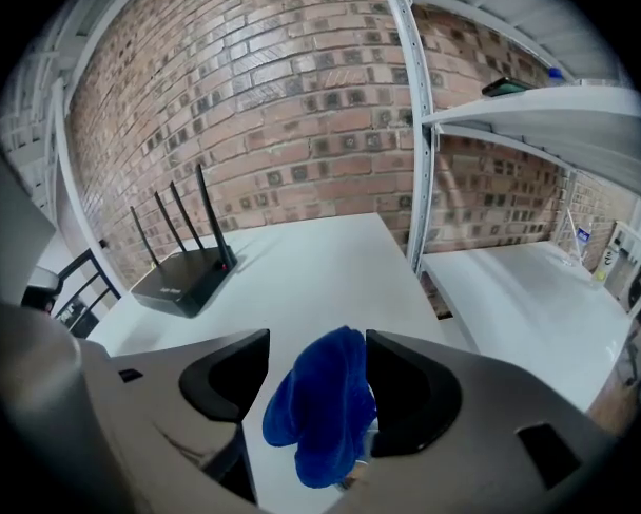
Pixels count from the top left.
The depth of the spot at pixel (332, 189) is 45.7 centimeters.
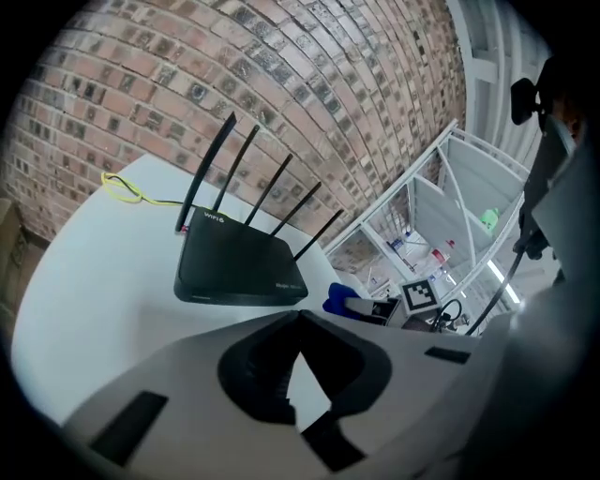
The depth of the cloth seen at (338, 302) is 29.5 centimeters.
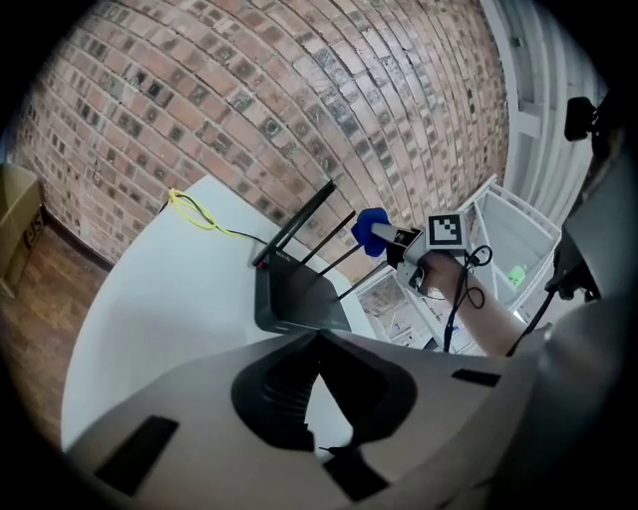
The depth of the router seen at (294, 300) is 26.2 centimeters.
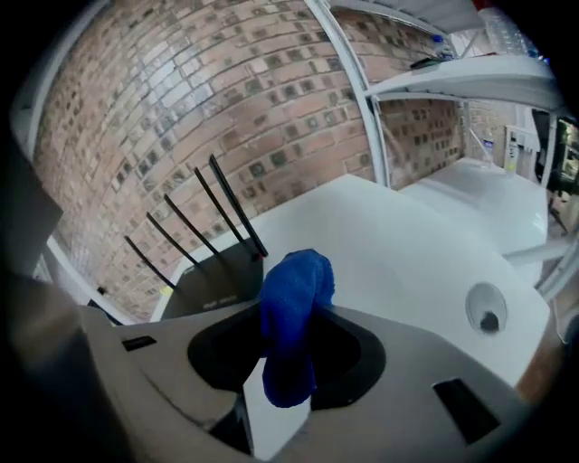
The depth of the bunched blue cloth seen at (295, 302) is 6.8 centimeters.
